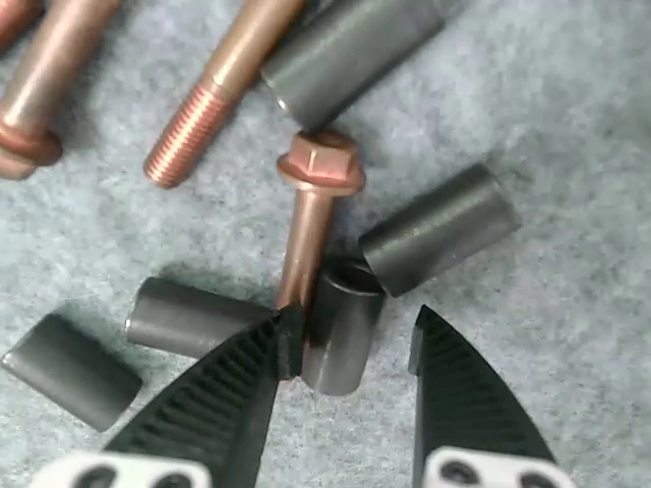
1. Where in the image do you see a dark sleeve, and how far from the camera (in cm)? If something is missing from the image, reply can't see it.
[340, 330], 12 cm
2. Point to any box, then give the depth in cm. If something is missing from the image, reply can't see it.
can't see it
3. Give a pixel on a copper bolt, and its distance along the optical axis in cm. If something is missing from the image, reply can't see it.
[316, 228], 11 cm
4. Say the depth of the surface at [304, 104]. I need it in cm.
9 cm
